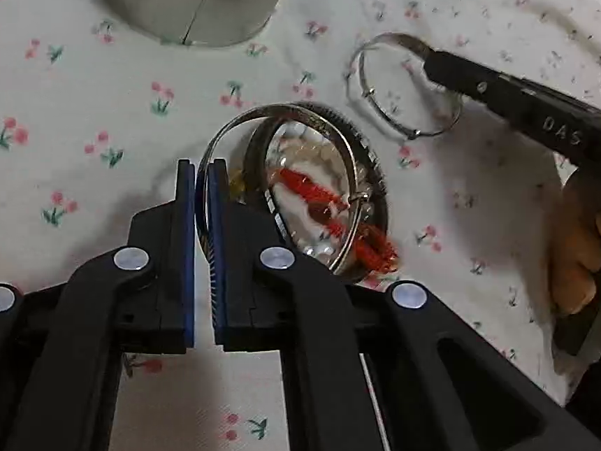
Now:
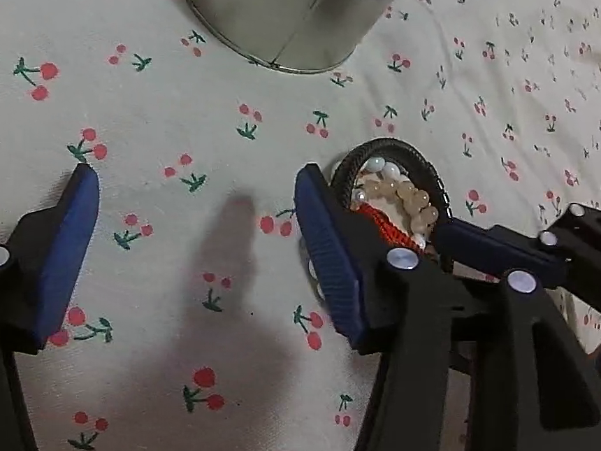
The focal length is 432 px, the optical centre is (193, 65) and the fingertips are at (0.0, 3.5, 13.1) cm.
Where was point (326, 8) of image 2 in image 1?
out of view
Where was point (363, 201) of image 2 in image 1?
[283, 166]
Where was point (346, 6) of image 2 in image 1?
out of view
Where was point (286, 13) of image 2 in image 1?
out of view
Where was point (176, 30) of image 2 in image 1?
[87, 21]
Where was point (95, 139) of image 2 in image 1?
[16, 126]
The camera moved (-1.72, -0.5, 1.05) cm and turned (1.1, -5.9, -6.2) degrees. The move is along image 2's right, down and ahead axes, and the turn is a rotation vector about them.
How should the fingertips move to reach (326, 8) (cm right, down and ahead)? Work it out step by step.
Match in image 1: out of view, so can't triangulate
Depth by eye ~ 15.5 cm
Right of the camera = (x - centre x) * depth / focal length = (326 - 193) * 15.5 / 432 = 4.8 cm
Down from the camera = (y - centre y) * depth / focal length = (8 - 65) * 15.5 / 432 = -2.0 cm
Offset = (right, down, depth) - fingertips = (4.8, -2.0, 15.5) - (0.0, 3.5, 13.1) = (4.8, -5.5, 2.4) cm
Between the fingers? no
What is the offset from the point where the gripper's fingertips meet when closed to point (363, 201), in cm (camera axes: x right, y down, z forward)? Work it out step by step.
Match in image 1: (283, 166)
Lens distortion: too large to triangulate
Depth by eye ~ 16.0 cm
Right of the camera ~ 6.9 cm
Down from the camera ~ 5.6 cm
Offset = (right, down, depth) - fingertips = (6.9, 5.6, 16.0) - (0.0, 3.5, 13.1) = (6.9, 2.1, 2.9) cm
Between the fingers? no
